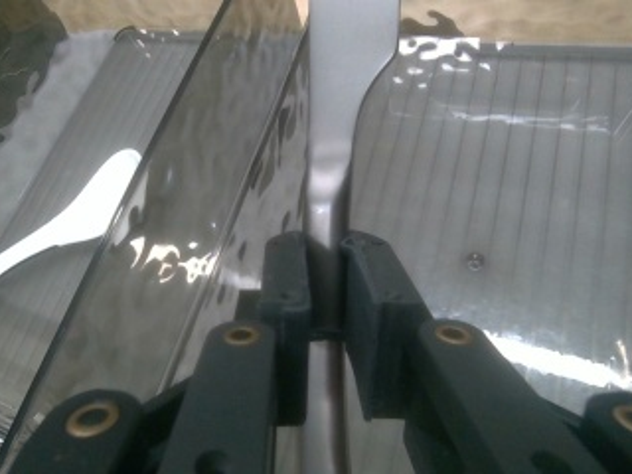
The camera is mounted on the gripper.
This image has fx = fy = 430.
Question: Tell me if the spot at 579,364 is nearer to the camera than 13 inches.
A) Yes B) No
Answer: A)

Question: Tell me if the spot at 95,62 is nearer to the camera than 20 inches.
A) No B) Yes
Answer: B)

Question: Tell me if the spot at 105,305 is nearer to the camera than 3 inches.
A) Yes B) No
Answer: B)

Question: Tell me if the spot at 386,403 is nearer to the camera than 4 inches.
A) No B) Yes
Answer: B)

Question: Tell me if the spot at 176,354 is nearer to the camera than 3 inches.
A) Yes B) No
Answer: B)

